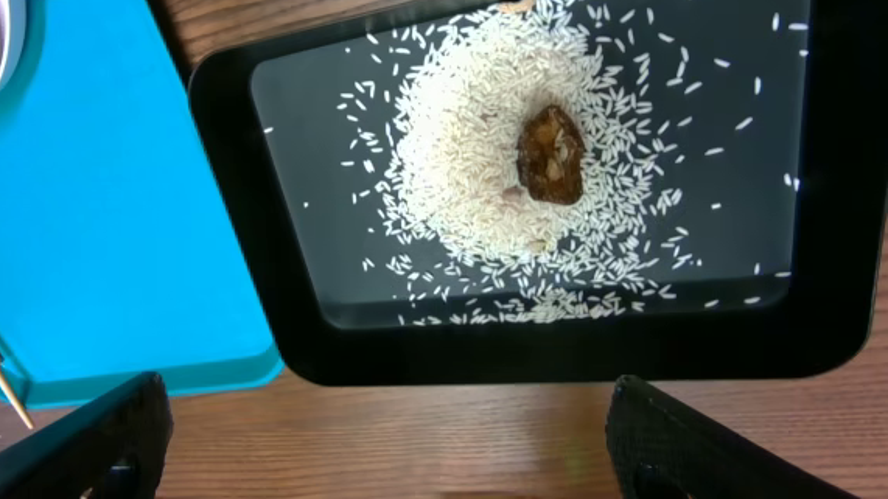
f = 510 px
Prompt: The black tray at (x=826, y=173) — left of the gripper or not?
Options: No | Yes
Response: No

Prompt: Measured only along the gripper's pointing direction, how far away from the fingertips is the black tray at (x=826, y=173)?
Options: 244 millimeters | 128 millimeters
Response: 128 millimeters

